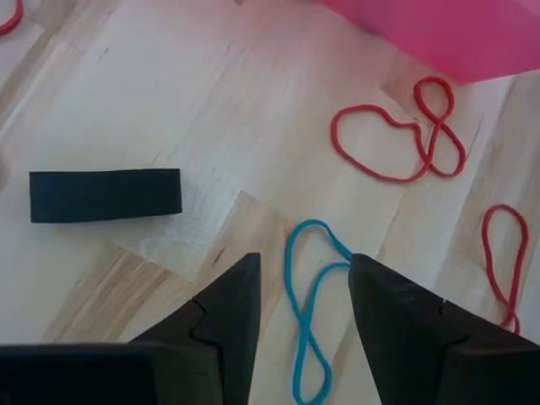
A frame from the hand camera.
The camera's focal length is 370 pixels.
- What's the spacing between the jaw tips and the pink bin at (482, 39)? A rough figure will do. Reply in plain English.
- The Euclidean distance from the gripper fingertips to the pink bin is 161 mm.
- Say whether the black strip at (74, 196) is less than 60 mm from the pincer tips. Answer yes or no.
- no
